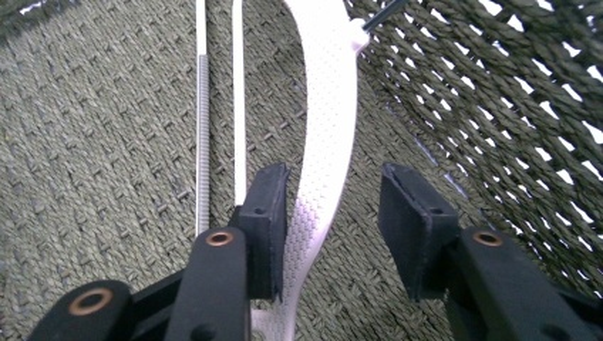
Input: Depth to point (390, 236), please. A rough figure will do. Use a full sentence.
Output: The estimated depth of point (390, 236) from the camera is 9 centimeters.
Input: Which one is closer up, point (91, 117) or point (364, 17)? Use a full sentence.
Output: Checking point (91, 117) against point (364, 17), the one with less depth is point (364, 17).
Input: Is point (260, 51) in excess of 10 centimeters from the lens? (yes/no)
Output: yes
Input: Which one's further back, point (161, 314) or point (19, 183)? Use a full sentence.
Output: Of point (161, 314) and point (19, 183), the camera is farther from point (19, 183).
Input: Give me the depth of point (37, 46). A rough figure will do. Use a full sentence.
Output: Measured from the camera, point (37, 46) is 22 centimeters away.
